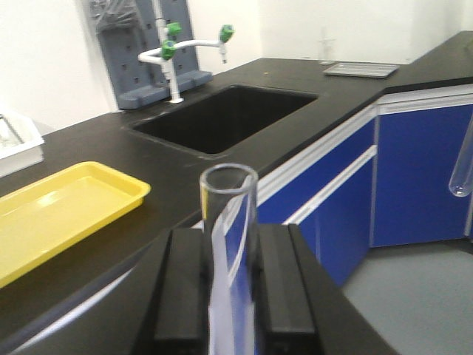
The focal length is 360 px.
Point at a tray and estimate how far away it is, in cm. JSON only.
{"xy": [345, 69], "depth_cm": 141.8}
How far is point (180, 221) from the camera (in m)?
0.664
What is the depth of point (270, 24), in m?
1.742
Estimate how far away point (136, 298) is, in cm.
8.2
